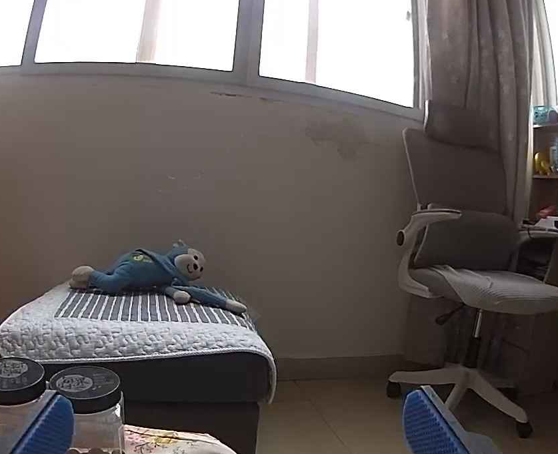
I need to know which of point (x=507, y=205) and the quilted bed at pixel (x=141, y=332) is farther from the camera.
point (x=507, y=205)

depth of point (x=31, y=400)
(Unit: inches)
about 15.2 inches

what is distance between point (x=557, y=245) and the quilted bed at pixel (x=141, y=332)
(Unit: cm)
about 155.4 centimetres

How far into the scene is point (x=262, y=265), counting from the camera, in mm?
about 1439 millimetres

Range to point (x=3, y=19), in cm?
about 114.1 centimetres

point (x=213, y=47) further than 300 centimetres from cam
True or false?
false

